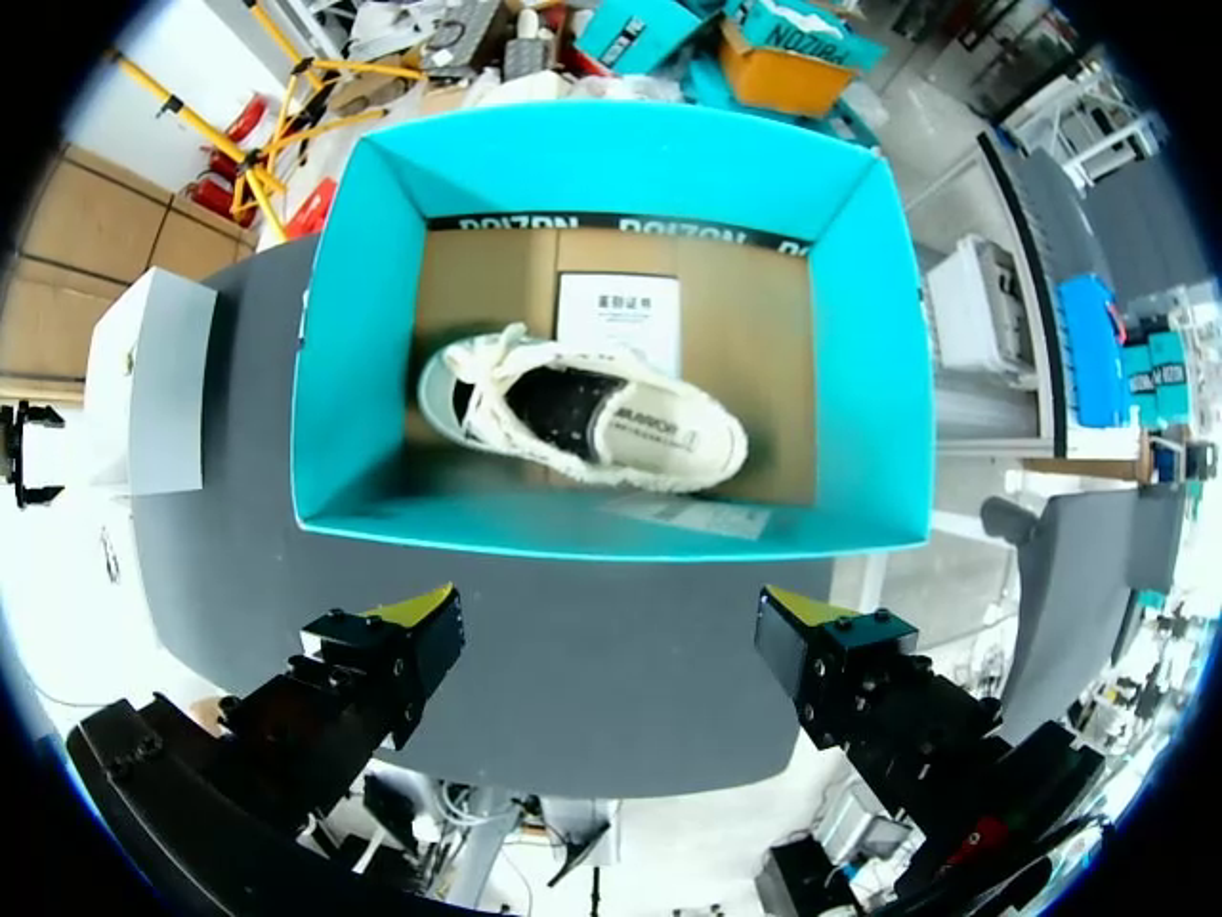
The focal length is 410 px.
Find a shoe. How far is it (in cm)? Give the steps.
Position in the image: (600, 419)
Edges: (569, 477), (598, 354)
Apparent size = sqrt((598 - 569)^2 + (477 - 354)^2) = 126 px
Physical size ≈ 8.2 cm
Distance = focal length * physical size / apparent size = 410 * 8.2 / 126 = 26.7 cm
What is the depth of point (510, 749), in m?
0.352
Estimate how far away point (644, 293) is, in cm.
34.3
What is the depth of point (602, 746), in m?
0.353
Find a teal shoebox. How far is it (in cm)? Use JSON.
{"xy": [417, 176], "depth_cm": 25.0}
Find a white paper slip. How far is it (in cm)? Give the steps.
Position in the image: (608, 310)
Edges: (559, 319), (679, 327)
Apparent size = sqrt((679 - 559)^2 + (327 - 319)^2) = 120 px
Physical size ≈ 10.7 cm
Distance = focal length * physical size / apparent size = 410 * 10.7 / 120 = 36.6 cm
